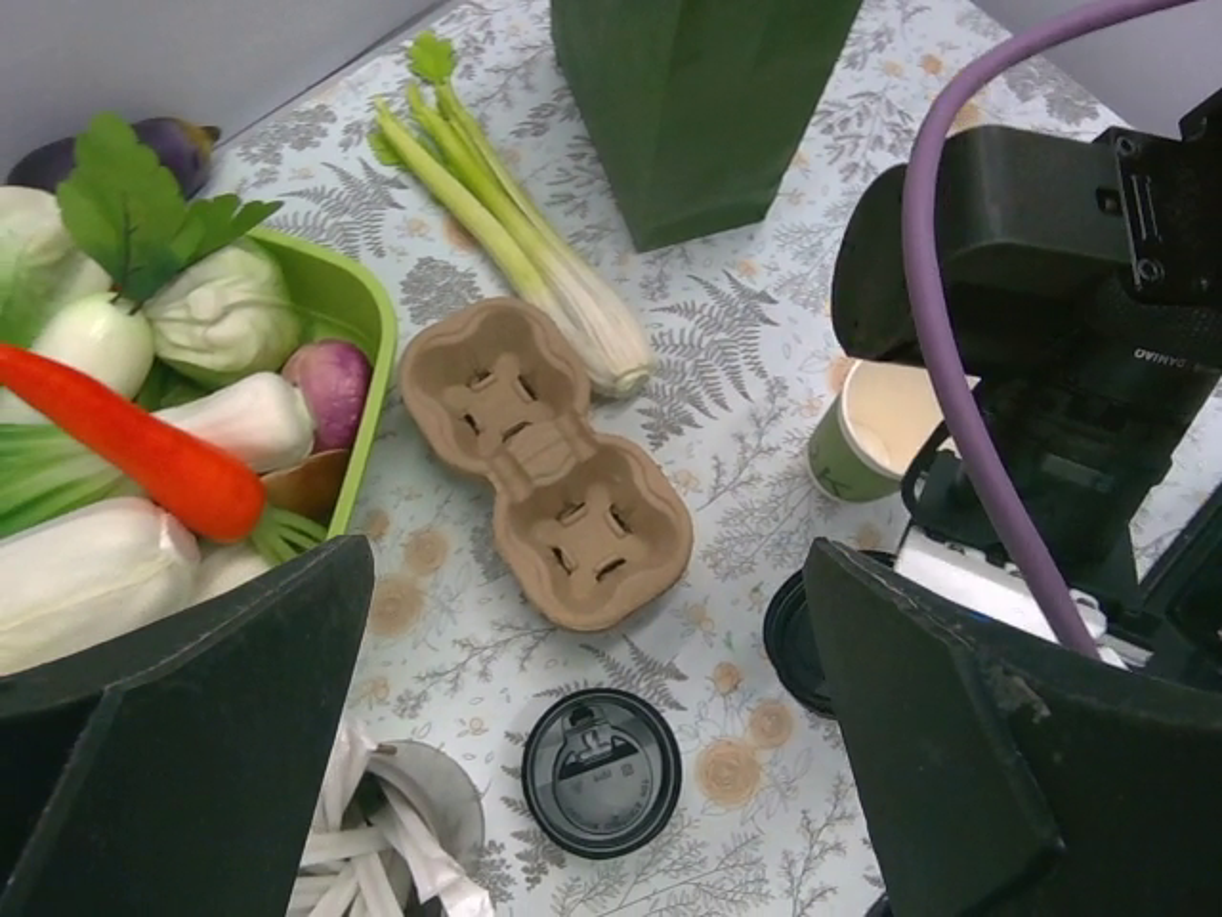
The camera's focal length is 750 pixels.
The width across the lid at (x=600, y=763) works out to 4 inches.
Relative to the camera, the brown cup carrier sits at a depth of 19 inches.
The direct distance between the green vegetable basket at (x=340, y=300) and the brown cup carrier at (x=592, y=526) works out to 9 inches.
